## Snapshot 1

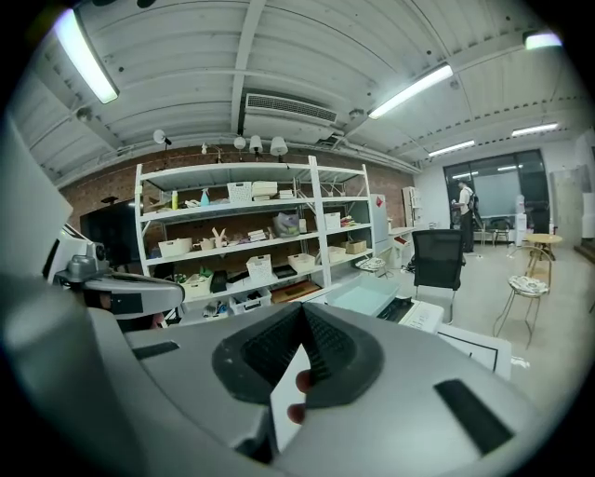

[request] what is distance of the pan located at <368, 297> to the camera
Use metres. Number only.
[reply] 0.42
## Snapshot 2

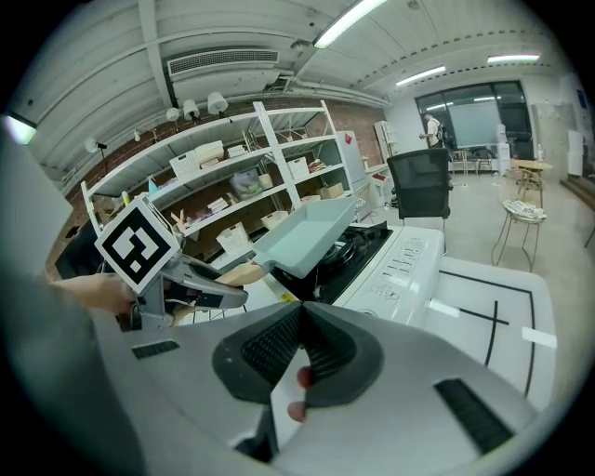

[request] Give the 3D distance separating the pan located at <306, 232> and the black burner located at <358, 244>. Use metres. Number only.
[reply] 0.12
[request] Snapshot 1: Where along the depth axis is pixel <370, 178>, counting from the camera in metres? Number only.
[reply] 3.10
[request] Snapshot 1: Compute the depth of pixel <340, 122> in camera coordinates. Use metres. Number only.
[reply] 2.11
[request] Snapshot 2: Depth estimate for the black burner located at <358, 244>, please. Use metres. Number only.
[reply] 0.26
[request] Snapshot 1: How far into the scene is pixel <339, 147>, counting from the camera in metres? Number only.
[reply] 2.37
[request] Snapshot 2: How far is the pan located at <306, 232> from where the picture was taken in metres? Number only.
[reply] 0.33
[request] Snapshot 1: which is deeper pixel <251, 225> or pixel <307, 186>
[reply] pixel <307, 186>
